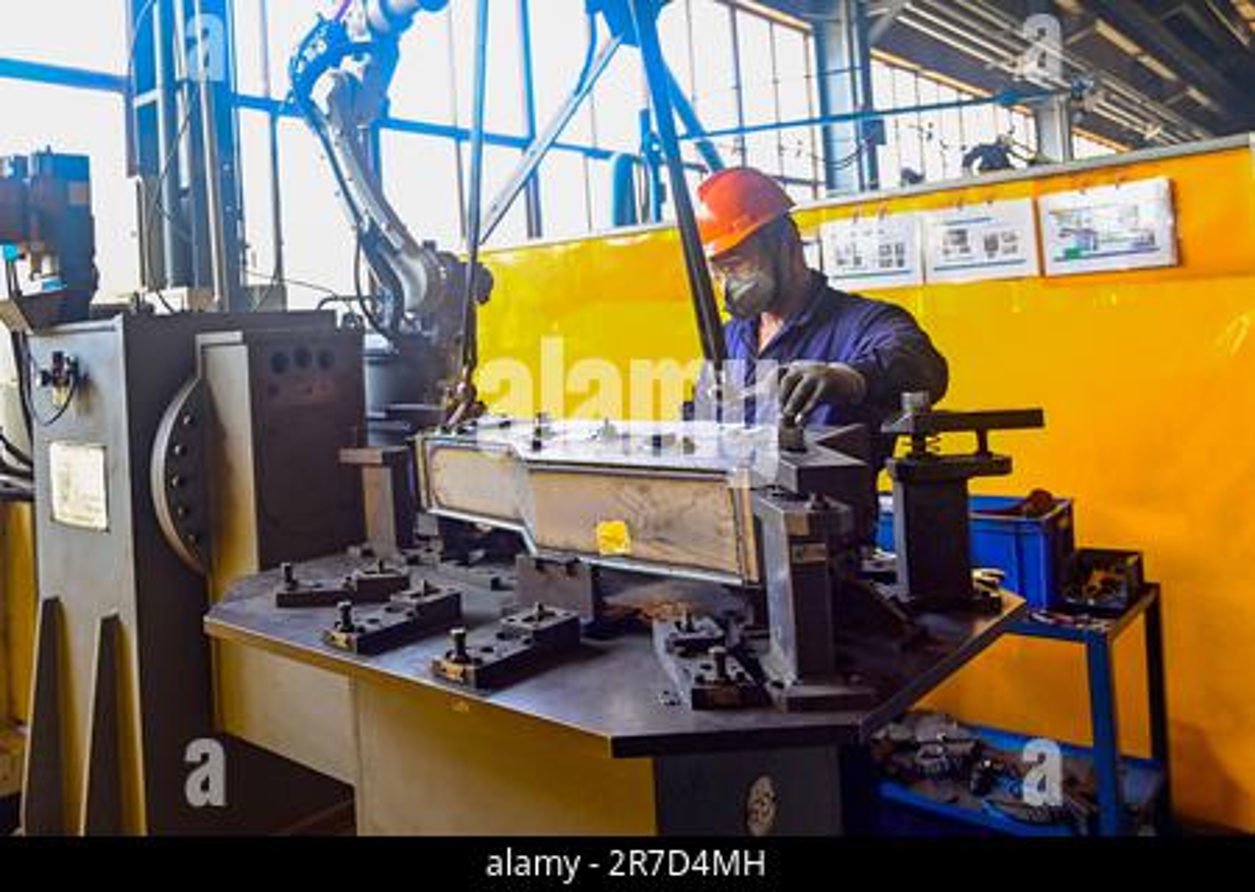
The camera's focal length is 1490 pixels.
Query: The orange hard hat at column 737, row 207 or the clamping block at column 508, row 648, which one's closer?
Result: The clamping block.
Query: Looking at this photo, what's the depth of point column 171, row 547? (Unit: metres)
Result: Approximately 4.65m.
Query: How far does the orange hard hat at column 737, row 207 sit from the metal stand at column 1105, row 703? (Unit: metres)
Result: Approximately 1.89m.
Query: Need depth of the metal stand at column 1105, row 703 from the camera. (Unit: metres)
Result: Approximately 4.55m.
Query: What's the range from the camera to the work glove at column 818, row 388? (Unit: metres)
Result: Approximately 3.67m.
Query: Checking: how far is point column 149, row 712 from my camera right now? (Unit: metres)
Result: Approximately 4.63m.
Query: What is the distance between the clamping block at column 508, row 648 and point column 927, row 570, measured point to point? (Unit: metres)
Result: Approximately 0.96m.
